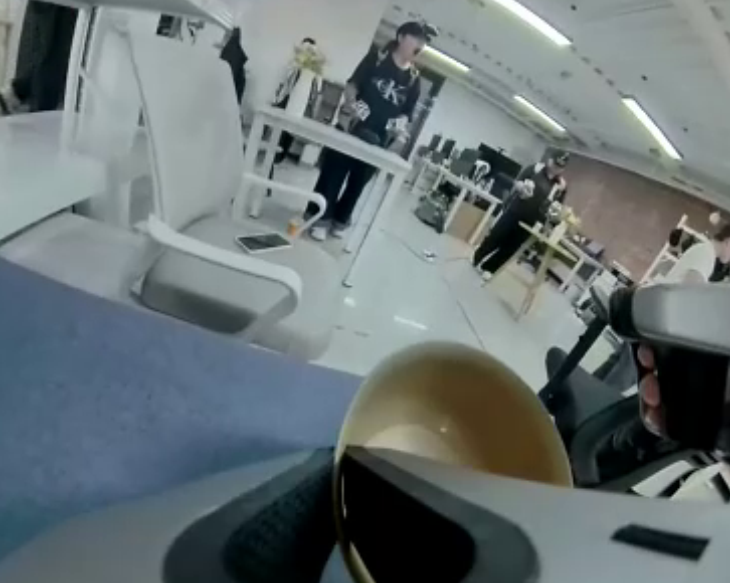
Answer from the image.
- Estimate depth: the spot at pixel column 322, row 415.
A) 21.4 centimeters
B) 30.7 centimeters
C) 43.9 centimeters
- A
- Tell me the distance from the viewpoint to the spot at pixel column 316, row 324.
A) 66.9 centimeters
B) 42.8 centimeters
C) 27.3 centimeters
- A
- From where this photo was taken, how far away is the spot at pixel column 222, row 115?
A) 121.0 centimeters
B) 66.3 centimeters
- B
